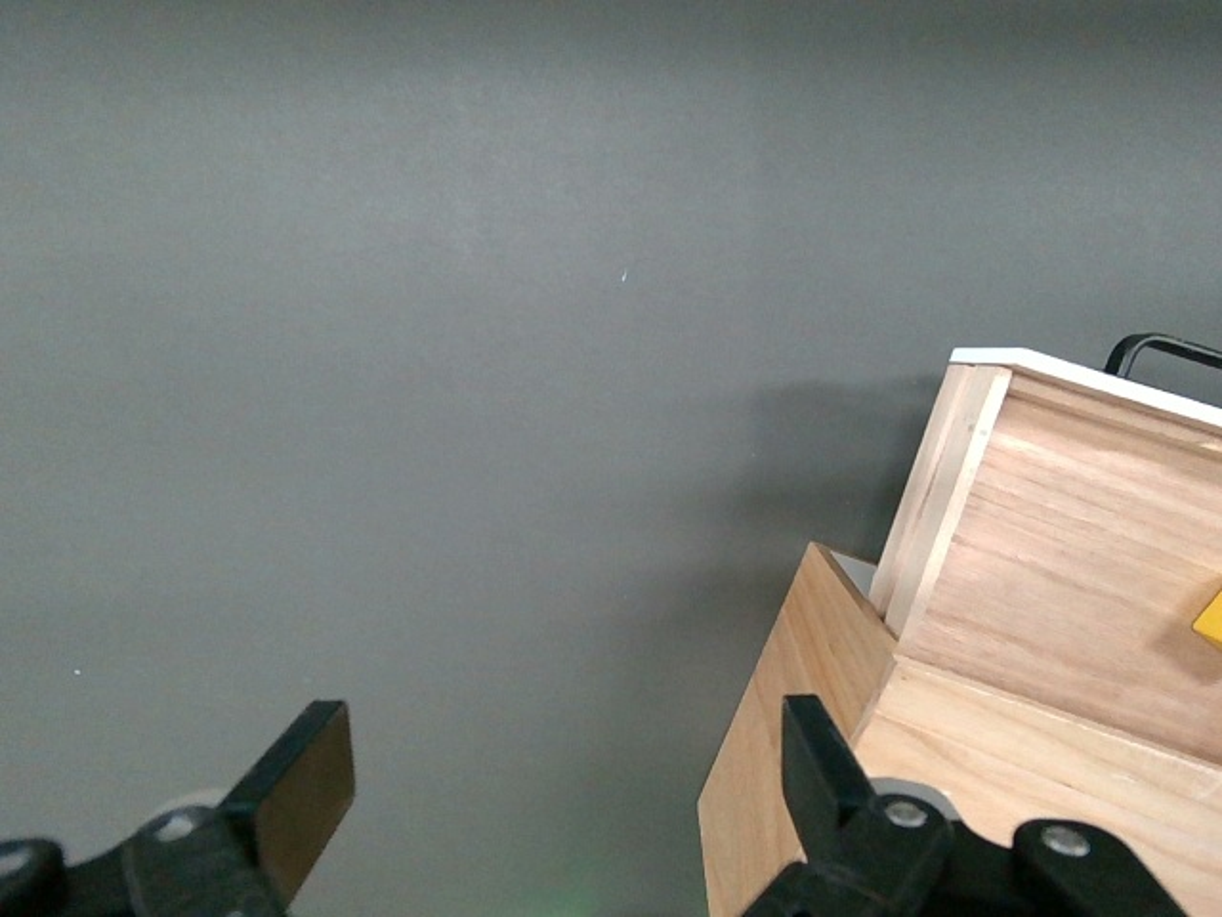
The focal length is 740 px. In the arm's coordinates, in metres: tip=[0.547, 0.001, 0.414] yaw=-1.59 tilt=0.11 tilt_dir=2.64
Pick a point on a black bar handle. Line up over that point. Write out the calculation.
Black bar handle: at (1127, 352)
Going straight down, the gripper lands at: (631, 446)
Offset right in the image ≈ 0.283 m
Offset up in the image ≈ 0.074 m
Image right, in the arm's axes = (cos(yaw), sin(yaw)) = (cos(-1.59), sin(-1.59)) = (-0.019, -1.000)
Image up, in the arm's axes = (-sin(yaw), cos(yaw)) = (1.000, -0.019)
Move = offset right × image right + offset up × image up = 0.283 × (-0.019, -1.000) + 0.074 × (1.000, -0.019) = (0.069, -0.284) m
Goal = tip + move = (0.547, 0.001) + (0.069, -0.284) = (0.616, -0.283) m
Length of the move = √(0.069² + (-0.284)²) = 0.292 m
Lined up before the move (within 0.02 m)? 0.292 ≥ 0.02, so no
